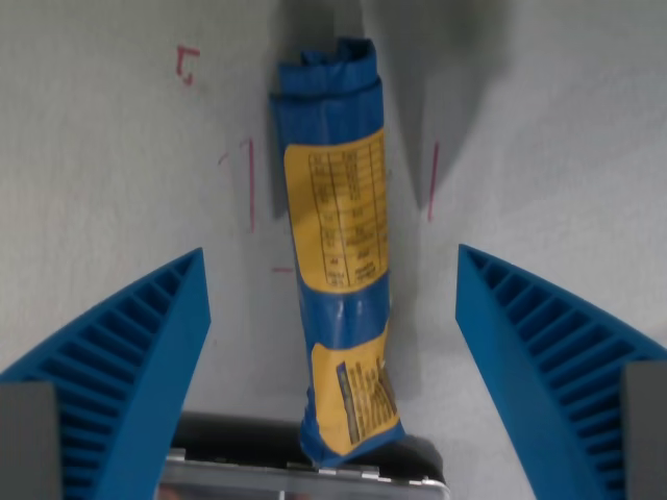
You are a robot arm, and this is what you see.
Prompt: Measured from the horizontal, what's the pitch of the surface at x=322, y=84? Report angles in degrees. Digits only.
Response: 27

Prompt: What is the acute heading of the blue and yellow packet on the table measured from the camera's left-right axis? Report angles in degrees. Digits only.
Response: 84

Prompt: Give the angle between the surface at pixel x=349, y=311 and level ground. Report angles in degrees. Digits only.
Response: 4

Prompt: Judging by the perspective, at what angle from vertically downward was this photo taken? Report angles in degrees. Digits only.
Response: 24

